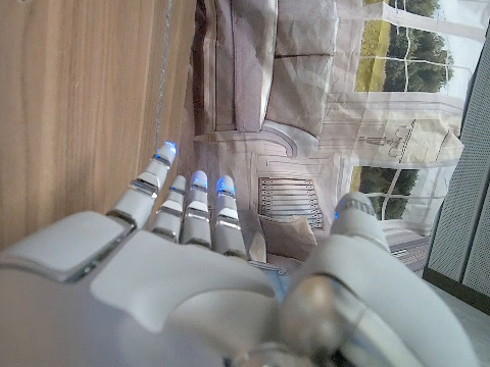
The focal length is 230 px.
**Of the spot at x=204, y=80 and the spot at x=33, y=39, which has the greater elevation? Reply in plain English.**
The spot at x=204, y=80 is higher.

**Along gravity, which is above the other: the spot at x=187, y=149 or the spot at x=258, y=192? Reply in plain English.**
It's the spot at x=258, y=192.

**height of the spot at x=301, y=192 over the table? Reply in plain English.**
Its height is 35.8 centimetres.

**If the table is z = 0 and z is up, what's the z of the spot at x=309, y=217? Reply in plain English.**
Its height is 38.8 centimetres.

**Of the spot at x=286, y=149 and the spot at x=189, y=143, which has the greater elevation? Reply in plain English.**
The spot at x=286, y=149 is higher.

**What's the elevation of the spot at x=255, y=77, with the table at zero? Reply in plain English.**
Its height is 18.5 centimetres.

